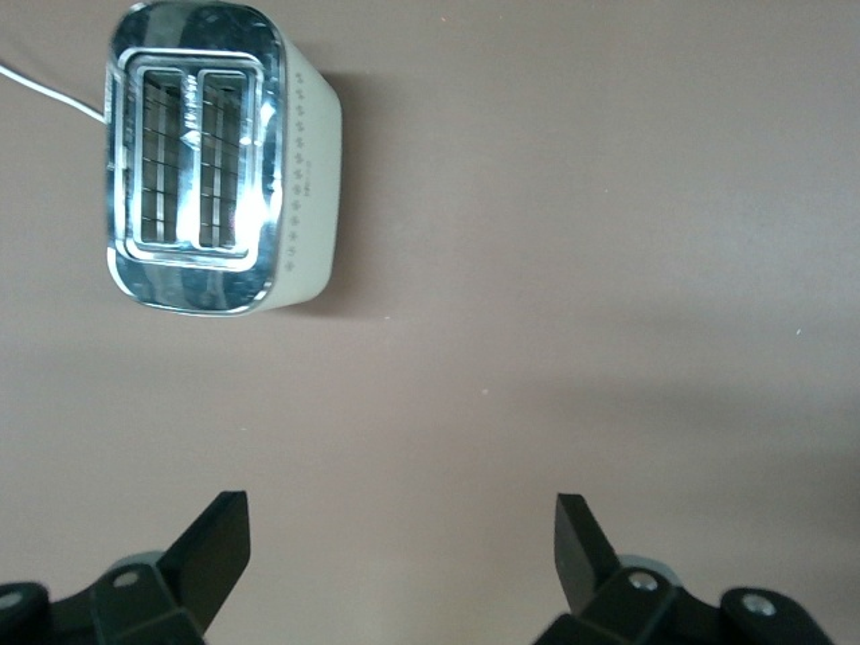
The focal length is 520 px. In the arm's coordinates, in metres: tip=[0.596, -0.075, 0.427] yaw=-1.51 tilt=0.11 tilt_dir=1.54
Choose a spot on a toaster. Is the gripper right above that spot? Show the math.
Toaster: at (215, 155)
Spot straight below the gripper: (468, 353)
Offset right in the picture ~ -0.209 m
Offset up in the picture ~ 0.192 m
Picture right, in the arm's axes = (cos(yaw), sin(yaw)) = (cos(-1.51), sin(-1.51)) = (0.061, -0.998)
Picture up, in the arm's axes = (-sin(yaw), cos(yaw)) = (0.998, 0.061)
Move = offset right * picture right + offset up * picture up = -0.209 * (0.061, -0.998) + 0.192 * (0.998, 0.061) = (0.179, 0.220) m
Goal = tip + move = (0.596, -0.075) + (0.179, 0.220) = (0.775, 0.145) m
Distance to move = sqrt(0.179**2 + 0.220**2) = 0.284 m
Lined up (within 0.02 m)? 0.284 >= 0.02, so no
